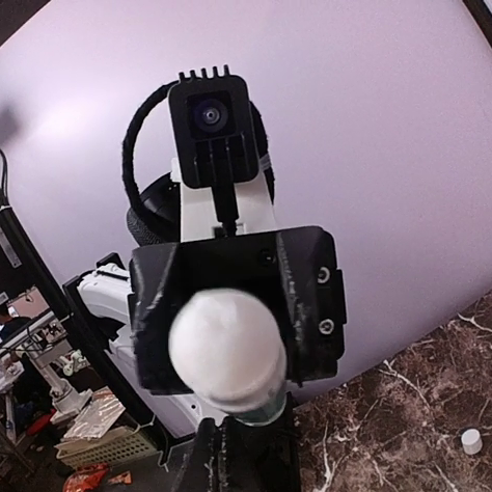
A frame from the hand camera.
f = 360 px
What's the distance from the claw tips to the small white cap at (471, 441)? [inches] 15.3 in
